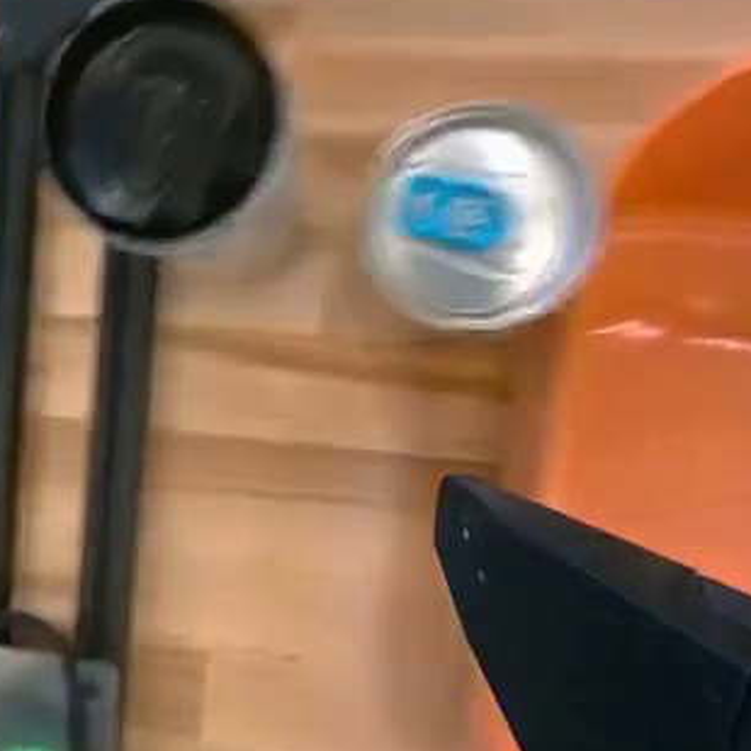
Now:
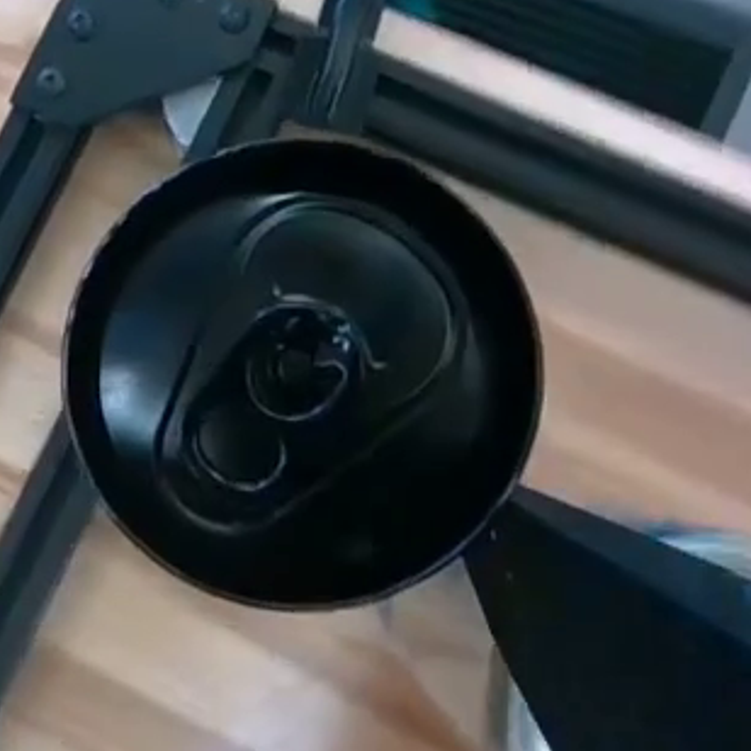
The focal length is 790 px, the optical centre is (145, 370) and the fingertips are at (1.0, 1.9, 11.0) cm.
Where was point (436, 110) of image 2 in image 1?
out of view
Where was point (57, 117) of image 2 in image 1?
[19, 59]
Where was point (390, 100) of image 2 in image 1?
out of view
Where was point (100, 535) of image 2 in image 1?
[166, 341]
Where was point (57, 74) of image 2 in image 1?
[8, 28]
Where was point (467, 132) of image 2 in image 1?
out of view
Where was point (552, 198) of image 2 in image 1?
out of view
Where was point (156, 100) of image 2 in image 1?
[84, 15]
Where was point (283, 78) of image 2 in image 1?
out of view
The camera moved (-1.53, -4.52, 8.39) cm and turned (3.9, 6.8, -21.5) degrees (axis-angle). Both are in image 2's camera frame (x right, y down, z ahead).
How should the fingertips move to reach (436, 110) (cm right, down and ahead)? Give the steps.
Same point in image 1: out of view, so can't triangulate
Depth ≈ 22.8 cm
Right of the camera = (x - centre x) × depth / focal length = (436 - 145) × 22.8 / 790 = 8.4 cm
Down from the camera = (y - centre y) × depth / focal length = (110 - 370) × 22.8 / 790 = -7.5 cm
Offset = (right, down, depth) - fingertips = (8.4, -7.5, 22.8) - (1.0, 1.9, 11.0) = (7.4, -9.4, 11.8) cm
Would closing now pinch that exact spot? no
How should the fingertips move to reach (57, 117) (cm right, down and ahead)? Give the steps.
Same point in image 1: (19, 59)
Lens distortion: too large to triangulate
Depth ≈ 23.2 cm
Right of the camera = (x - centre x) × depth / focal length = (57 - 145) × 23.2 / 790 = -2.6 cm
Down from the camera = (y - centre y) × depth / focal length = (117 - 370) × 23.2 / 790 = -7.4 cm
Offset = (right, down, depth) - fingertips = (-2.6, -7.4, 23.2) - (1.0, 1.9, 11.0) = (-3.6, -9.3, 12.2) cm
Would closing now pinch that exact spot? no
